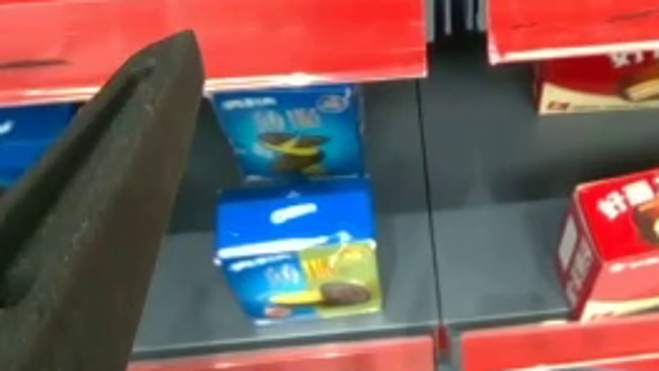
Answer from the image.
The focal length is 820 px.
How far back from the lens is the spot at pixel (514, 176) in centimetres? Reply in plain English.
In this image, the depth of the spot at pixel (514, 176) is roughly 64.7 centimeters.
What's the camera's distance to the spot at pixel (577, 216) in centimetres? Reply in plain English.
The depth of the spot at pixel (577, 216) is 52.9 centimeters.
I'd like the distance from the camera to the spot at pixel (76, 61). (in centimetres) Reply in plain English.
The camera sees the spot at pixel (76, 61) at a depth of 26.5 centimeters.
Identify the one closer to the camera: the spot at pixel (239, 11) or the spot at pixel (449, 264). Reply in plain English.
Of the spot at pixel (239, 11) and the spot at pixel (449, 264), the shallower in depth is the spot at pixel (239, 11).
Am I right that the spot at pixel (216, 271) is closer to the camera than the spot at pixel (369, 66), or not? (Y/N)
N
